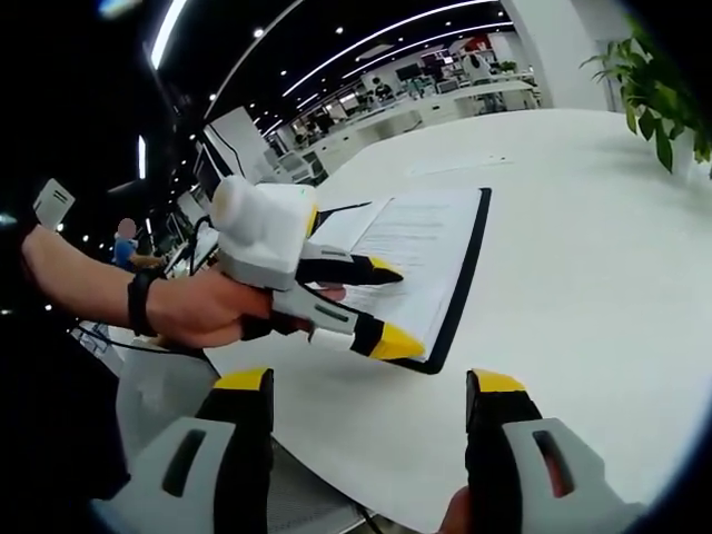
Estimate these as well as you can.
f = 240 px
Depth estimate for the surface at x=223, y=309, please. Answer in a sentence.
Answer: Measured from the camera, the surface at x=223, y=309 is 157 millimeters away.
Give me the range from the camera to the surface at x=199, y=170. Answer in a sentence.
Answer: Along the camera's viewing axis, the surface at x=199, y=170 is 624 millimeters out.
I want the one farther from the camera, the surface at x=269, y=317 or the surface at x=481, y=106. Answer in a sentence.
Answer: In terms of distance to the camera, between the surface at x=269, y=317 and the surface at x=481, y=106 the larger belongs to the surface at x=481, y=106.
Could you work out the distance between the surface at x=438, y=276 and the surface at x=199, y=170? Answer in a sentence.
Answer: The real-world distance between the surface at x=438, y=276 and the surface at x=199, y=170 is approximately 844 millimeters.
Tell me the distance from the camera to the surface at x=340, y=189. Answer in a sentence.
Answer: The distance between the lens and the surface at x=340, y=189 is 721 millimeters.
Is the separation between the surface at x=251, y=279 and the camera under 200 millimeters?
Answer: Yes
